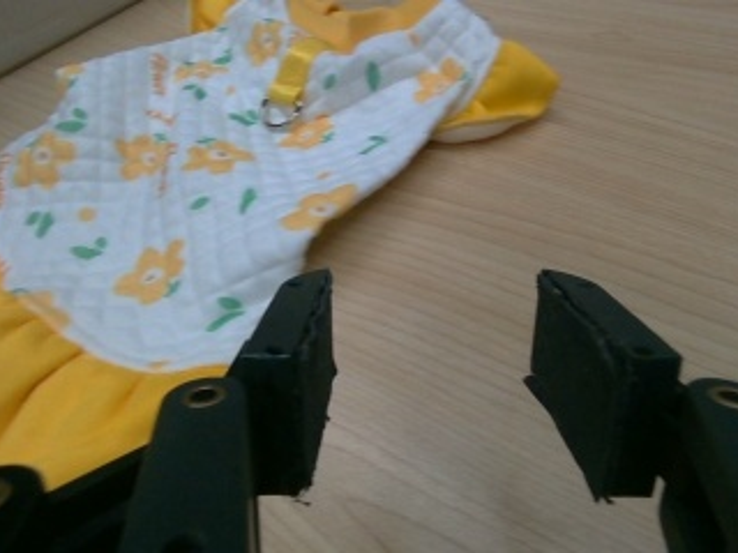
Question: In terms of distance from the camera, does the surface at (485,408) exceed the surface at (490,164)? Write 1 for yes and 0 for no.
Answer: 0

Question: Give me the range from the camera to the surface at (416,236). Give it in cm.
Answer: 20.1 cm

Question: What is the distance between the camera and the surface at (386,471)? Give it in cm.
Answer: 14.5 cm

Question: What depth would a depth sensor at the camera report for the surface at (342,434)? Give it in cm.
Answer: 15.4 cm

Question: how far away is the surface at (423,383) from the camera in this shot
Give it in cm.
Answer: 16.0 cm

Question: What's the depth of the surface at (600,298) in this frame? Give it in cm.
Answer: 8.4 cm

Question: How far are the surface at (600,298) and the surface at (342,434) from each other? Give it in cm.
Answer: 9.5 cm

